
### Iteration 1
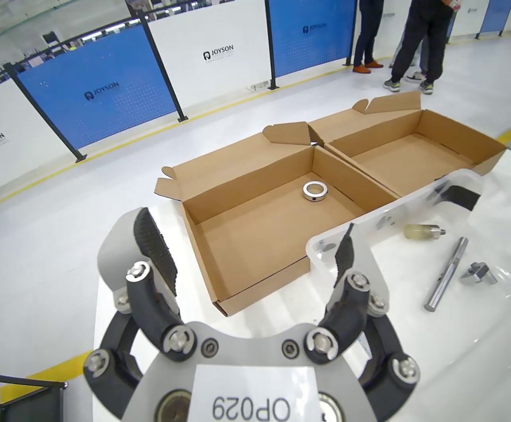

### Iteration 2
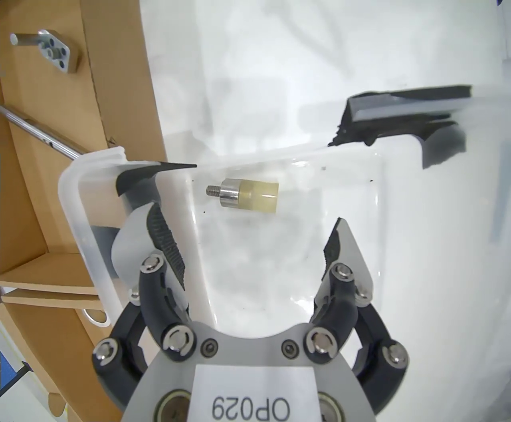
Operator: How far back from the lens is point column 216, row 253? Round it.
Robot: 19cm or so.
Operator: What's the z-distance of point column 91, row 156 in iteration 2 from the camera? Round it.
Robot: Close to 8cm.
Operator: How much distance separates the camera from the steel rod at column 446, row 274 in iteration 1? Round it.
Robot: About 26cm.
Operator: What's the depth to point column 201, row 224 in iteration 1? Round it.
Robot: It's roughly 40cm from the lens.
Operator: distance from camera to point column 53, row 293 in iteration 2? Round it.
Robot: Point column 53, row 293 in iteration 2 sits about 17cm away.
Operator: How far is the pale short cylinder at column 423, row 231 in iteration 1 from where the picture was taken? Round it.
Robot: Estimated at 30cm.
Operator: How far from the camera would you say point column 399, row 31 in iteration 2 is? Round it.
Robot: Maybe 12cm.
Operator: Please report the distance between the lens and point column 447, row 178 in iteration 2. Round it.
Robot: Looks like 14cm.
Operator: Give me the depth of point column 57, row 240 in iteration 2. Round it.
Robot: 23cm, roughly.
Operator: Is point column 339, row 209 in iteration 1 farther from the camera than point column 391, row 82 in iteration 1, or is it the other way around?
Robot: point column 391, row 82 in iteration 1
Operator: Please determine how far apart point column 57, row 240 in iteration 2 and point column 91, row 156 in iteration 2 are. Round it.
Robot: My estimate is 23cm.
